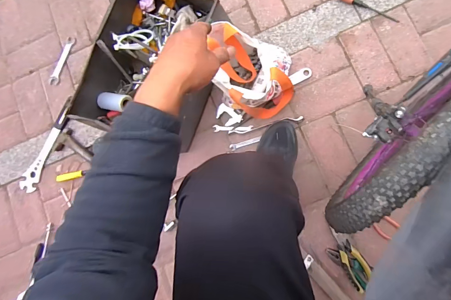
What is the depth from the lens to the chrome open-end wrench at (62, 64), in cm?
93.1
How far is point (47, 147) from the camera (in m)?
0.904
